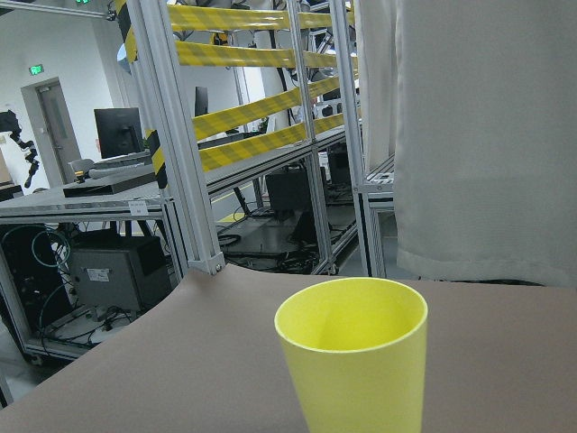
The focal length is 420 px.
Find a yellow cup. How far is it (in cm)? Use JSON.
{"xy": [353, 333], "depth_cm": 25.5}
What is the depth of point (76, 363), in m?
0.39
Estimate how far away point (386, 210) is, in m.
1.05
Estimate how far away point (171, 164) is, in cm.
48.2
